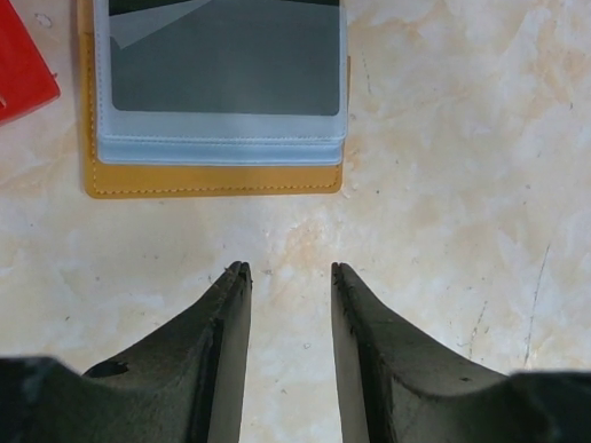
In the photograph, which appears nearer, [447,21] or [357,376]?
[357,376]

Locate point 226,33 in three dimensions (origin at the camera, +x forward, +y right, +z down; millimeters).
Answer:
(181, -26, -69)

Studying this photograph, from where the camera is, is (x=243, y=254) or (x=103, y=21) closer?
(x=103, y=21)

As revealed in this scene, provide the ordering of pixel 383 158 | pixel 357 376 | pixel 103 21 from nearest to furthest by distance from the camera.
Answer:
1. pixel 357 376
2. pixel 103 21
3. pixel 383 158

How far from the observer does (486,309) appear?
0.260 m

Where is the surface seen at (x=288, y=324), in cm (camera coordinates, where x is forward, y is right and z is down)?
(21.9, -0.3, 4.5)

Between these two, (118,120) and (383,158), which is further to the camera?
(383,158)

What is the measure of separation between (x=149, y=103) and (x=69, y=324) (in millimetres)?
88

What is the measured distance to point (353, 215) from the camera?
0.733 ft

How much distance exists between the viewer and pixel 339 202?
0.721 ft

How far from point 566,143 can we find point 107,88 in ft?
0.761

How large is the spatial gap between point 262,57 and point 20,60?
0.278 ft

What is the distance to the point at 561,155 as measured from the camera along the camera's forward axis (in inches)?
10.43

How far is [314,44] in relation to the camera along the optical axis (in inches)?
7.57

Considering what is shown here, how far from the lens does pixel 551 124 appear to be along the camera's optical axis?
0.259m

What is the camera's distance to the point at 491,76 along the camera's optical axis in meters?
0.241

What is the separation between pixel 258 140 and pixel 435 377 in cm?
13.8

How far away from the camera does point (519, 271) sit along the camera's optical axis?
0.265 m

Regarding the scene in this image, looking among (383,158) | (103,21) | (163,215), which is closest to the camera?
(103,21)

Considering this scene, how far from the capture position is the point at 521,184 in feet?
0.845

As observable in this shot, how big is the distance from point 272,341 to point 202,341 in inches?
5.28

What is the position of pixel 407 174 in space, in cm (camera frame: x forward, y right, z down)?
(23.1, 5.2, -2.2)

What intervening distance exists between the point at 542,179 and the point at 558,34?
7.5cm
